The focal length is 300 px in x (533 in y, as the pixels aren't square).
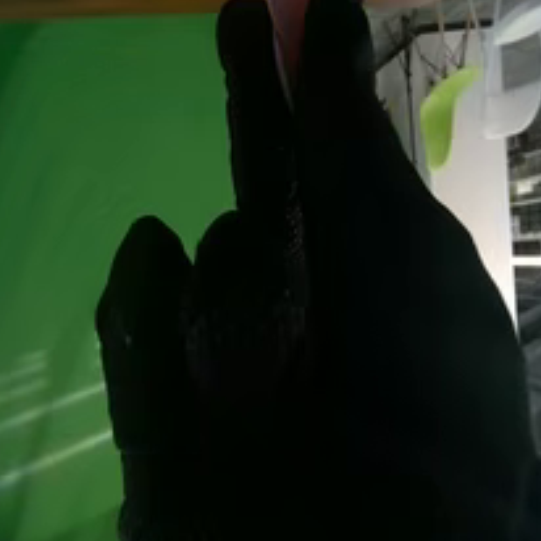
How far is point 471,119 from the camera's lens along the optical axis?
276.4 cm

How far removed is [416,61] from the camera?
251.1 cm

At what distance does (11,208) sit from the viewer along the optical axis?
32.2cm

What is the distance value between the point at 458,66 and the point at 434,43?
22.4 centimetres

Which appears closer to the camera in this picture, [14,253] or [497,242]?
[14,253]

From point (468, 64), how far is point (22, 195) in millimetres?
3028

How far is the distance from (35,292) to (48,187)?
7.2cm

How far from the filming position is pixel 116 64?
0.350 metres

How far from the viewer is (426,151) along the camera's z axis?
264.3 cm

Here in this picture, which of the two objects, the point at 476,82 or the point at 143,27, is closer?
the point at 143,27

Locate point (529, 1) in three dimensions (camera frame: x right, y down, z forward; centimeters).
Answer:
(160.1, -93.9, 184.4)

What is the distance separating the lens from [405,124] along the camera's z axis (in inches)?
103.56

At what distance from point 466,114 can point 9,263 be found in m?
3.329

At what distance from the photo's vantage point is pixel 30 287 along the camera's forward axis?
13.29 inches

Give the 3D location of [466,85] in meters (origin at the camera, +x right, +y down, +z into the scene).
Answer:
(1.720, -0.918, 2.607)

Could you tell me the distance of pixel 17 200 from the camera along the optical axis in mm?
323

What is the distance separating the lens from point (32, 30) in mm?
305

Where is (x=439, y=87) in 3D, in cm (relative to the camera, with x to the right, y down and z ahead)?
(144.2, -87.6, 252.5)

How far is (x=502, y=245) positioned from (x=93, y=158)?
357.5 centimetres

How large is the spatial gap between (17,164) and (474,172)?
3.384 m

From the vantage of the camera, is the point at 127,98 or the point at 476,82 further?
the point at 476,82
